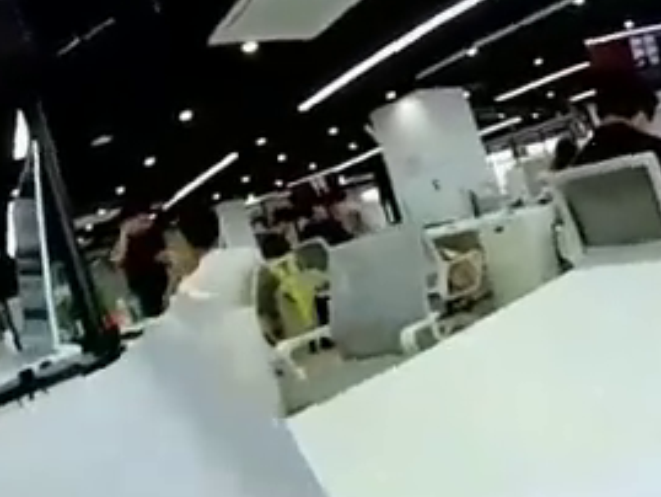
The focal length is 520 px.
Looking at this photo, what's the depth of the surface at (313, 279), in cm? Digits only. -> 297.7
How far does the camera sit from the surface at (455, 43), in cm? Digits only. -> 545.1
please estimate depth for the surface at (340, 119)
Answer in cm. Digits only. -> 562.2
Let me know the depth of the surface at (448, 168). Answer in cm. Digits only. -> 591.5
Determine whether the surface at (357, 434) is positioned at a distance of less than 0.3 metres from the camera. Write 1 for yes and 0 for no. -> 0
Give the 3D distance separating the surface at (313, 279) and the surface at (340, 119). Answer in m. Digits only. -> 3.102
